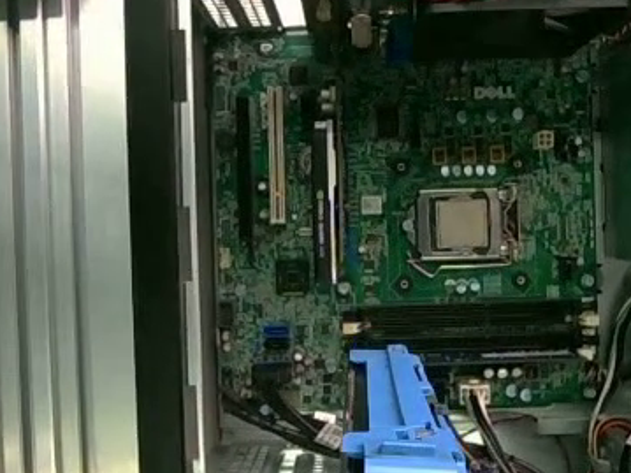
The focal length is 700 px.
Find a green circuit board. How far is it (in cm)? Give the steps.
Location: (464, 164)
Edges: (217, 223), (595, 211)
Size in the image = √((595 − 217)² + (223 − 211)²) = 378 px
Actual size ≈ 24.2 cm
Depth = focal length × actual size ÷ size in the image = 700 × 24.2 ÷ 378 = 44.8 cm
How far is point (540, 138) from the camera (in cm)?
43.6
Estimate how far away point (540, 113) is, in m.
0.45
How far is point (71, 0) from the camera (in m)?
0.46
